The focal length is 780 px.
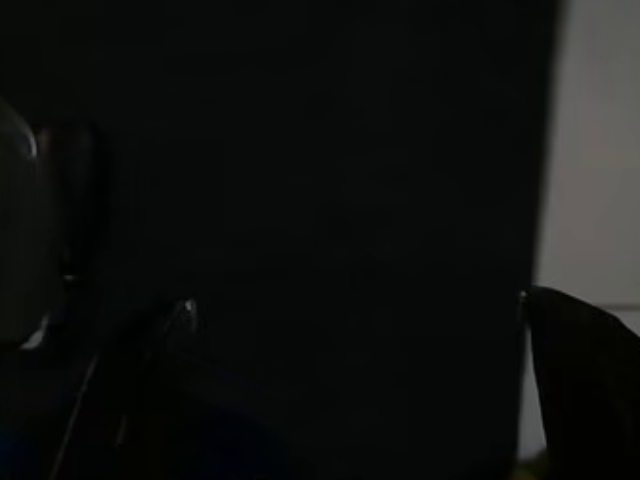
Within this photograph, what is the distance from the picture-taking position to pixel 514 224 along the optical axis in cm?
68.7

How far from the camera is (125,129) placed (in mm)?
579

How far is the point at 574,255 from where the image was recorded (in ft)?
2.328

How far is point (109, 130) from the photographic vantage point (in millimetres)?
576

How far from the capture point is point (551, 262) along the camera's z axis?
0.703 meters

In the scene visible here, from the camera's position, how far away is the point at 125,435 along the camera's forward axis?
79mm

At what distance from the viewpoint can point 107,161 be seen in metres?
0.579
